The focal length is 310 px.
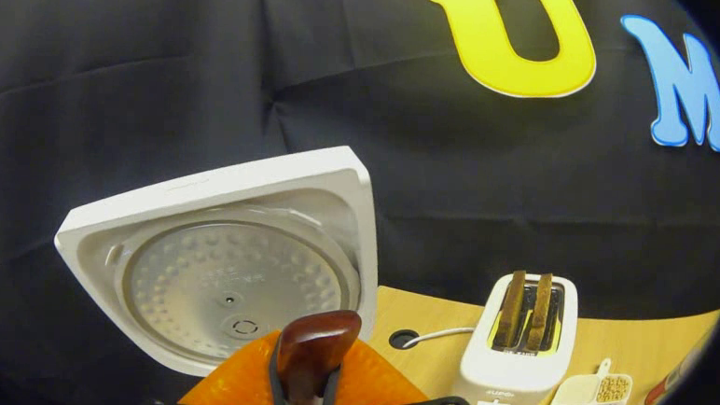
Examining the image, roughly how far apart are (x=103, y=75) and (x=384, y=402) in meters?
0.782

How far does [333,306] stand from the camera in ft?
0.711

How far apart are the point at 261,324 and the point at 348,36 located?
64.3 centimetres

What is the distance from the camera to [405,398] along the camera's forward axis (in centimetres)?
8.1

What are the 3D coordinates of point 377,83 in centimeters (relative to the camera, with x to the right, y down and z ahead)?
(4.5, -28.1, 58.7)

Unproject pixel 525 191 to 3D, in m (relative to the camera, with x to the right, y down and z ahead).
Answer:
(0.321, -0.023, 0.514)

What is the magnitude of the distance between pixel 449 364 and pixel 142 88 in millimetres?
888

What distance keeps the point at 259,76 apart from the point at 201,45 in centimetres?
18.9

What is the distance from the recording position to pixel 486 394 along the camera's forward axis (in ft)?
0.724

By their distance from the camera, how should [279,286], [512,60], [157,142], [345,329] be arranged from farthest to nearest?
[157,142] → [512,60] → [279,286] → [345,329]

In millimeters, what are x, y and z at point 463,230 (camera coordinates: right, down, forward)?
(217, 63, 599)

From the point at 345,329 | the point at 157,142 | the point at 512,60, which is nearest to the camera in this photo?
the point at 345,329

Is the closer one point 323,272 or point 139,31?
point 323,272

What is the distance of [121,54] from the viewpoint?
0.451 meters

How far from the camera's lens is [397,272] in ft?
2.313

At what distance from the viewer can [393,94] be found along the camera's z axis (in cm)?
57.9

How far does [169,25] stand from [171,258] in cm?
76.7

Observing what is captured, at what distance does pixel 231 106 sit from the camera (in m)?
0.666

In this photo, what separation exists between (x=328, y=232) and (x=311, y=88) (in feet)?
1.960

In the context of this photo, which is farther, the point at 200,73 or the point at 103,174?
the point at 200,73

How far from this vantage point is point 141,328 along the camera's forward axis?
0.558ft

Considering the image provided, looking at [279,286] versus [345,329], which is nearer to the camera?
[345,329]

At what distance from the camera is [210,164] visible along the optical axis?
67.8cm
